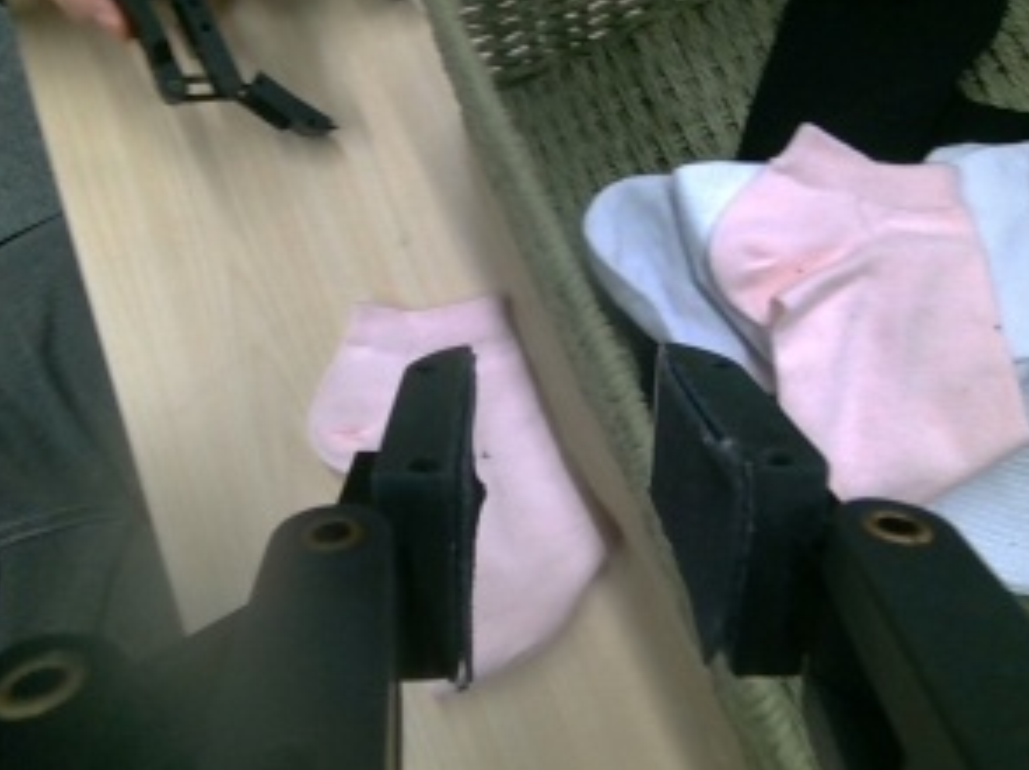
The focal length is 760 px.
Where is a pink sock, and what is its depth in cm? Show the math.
Location: (848, 253)
Endpoints: (791, 146), (969, 475)
Size in pixels = √((969 − 791)² + (475 − 146)²) = 374 px
Actual size ≈ 12.8 cm
Distance from the camera = focal length × actual size ÷ size in pixels = 760 × 12.8 ÷ 374 = 26.0 cm
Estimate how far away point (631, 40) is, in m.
0.334
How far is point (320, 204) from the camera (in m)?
0.350
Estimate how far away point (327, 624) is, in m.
0.059
